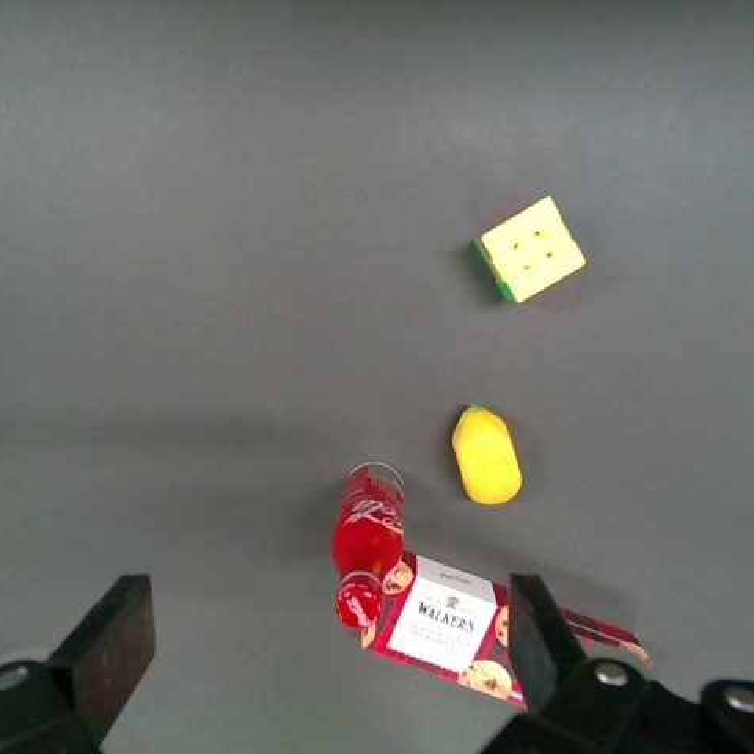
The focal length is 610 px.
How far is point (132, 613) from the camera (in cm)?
13.1
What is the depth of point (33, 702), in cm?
9.2
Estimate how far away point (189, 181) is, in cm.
49.5
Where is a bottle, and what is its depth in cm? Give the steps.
Pixel: (366, 542)
Edge pixels: (332, 545), (402, 545)
Apparent size = 402 - 332 = 70 px
Physical size ≈ 4.9 cm
Distance from the camera = focal length × physical size / apparent size = 610 × 4.9 / 70 = 42.7 cm
